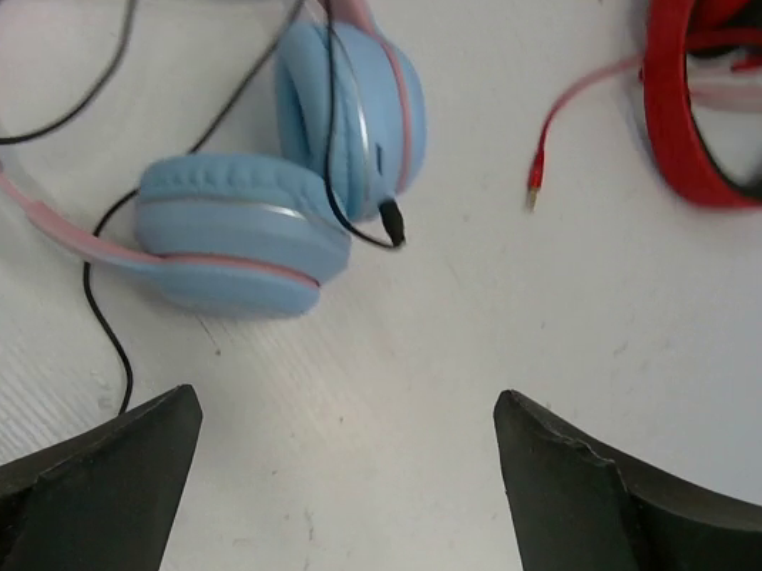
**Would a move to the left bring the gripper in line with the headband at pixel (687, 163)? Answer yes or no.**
no

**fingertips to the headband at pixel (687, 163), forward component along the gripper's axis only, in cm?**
approx. 22.8 cm

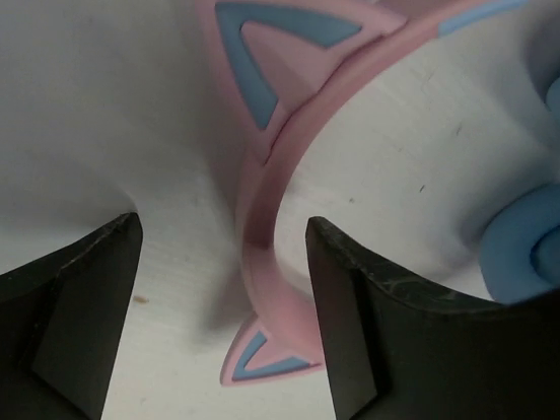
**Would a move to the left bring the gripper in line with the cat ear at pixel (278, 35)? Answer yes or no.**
no

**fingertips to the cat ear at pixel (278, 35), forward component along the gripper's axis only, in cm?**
approx. 1.5 cm

